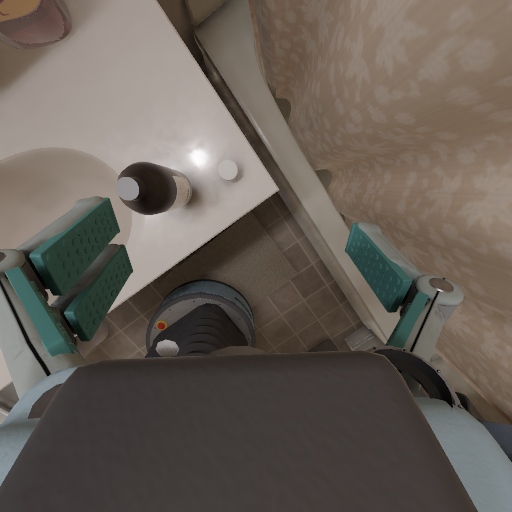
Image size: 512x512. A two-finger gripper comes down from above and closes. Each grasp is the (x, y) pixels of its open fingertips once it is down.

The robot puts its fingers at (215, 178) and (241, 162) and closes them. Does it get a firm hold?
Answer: Yes

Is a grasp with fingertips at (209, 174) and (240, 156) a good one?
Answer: Yes

